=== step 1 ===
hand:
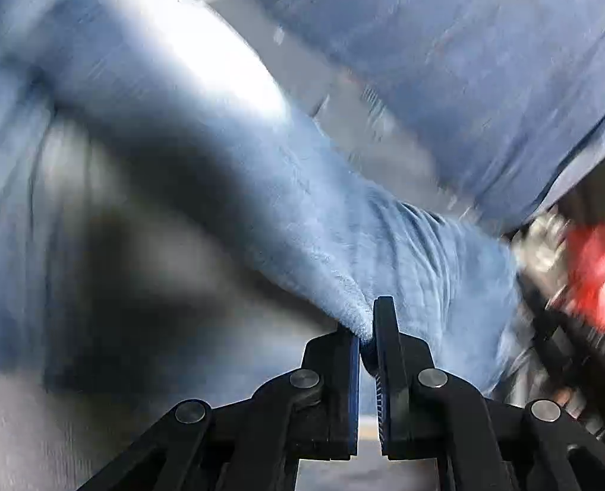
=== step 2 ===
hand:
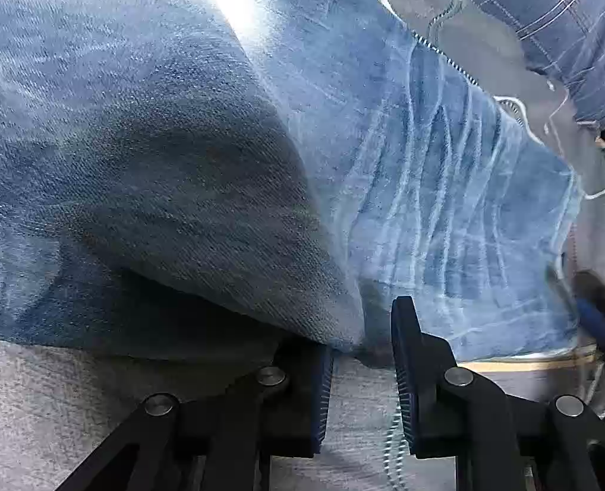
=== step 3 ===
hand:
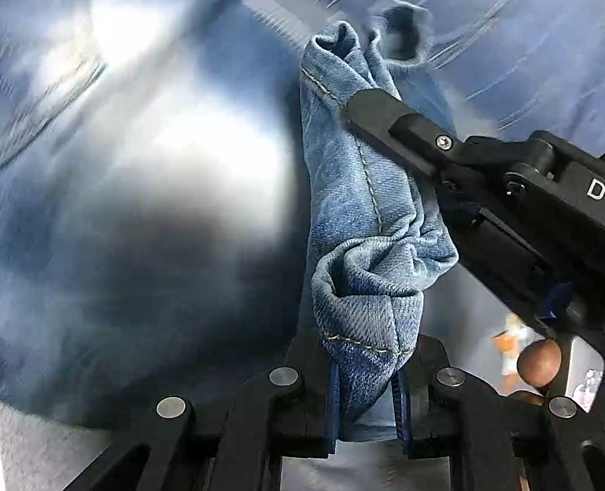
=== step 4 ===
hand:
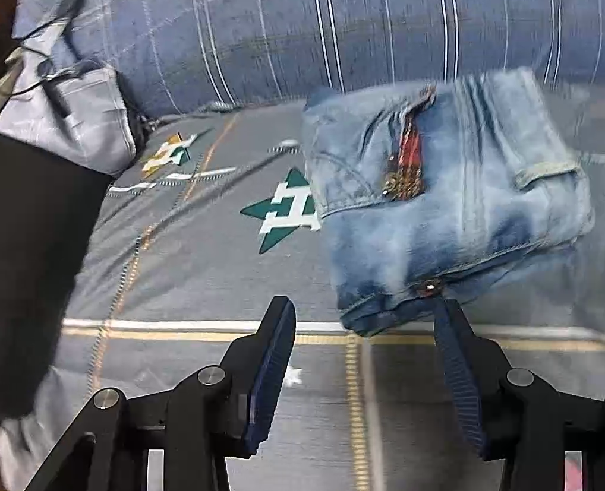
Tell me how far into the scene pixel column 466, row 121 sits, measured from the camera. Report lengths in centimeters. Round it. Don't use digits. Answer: twenty-five centimetres
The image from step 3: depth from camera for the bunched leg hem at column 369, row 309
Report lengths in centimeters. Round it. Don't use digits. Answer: nine centimetres
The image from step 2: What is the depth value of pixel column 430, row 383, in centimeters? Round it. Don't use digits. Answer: eight centimetres
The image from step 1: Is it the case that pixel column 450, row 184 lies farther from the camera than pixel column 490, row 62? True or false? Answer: true
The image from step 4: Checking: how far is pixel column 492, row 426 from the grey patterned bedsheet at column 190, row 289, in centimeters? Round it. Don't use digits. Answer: twenty-eight centimetres
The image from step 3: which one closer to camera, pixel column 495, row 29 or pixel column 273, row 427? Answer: pixel column 273, row 427
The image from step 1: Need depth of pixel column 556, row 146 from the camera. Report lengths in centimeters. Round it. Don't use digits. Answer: fifty-one centimetres
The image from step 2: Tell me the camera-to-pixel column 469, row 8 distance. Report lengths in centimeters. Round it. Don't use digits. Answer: twenty-seven centimetres
